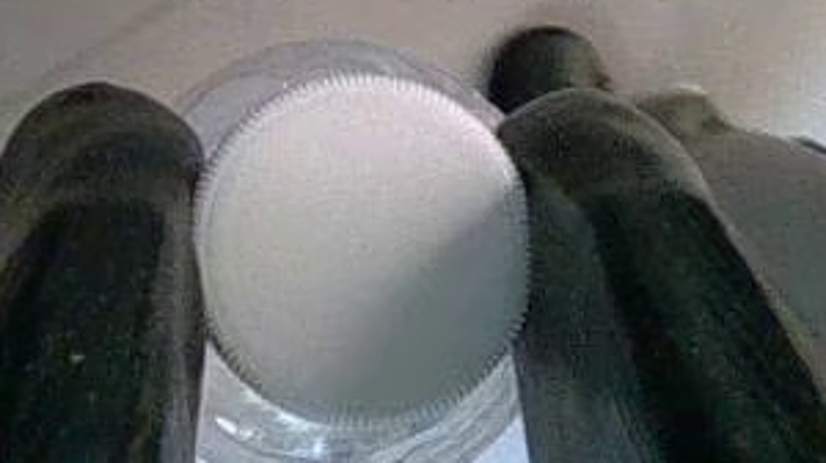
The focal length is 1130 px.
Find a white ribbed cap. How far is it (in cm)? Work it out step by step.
Location: (362, 208)
Endpoints: (362, 75), (362, 420)
Span in pixels = 420 − 75 = 345 px
Physical span ≈ 2.6 cm
Distance from the camera = focal length × physical span ÷ span in pixels = 1130 × 2.6 ÷ 345 = 8.5 cm
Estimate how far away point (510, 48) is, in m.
0.64
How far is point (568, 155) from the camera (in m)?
0.09
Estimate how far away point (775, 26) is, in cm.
62.1
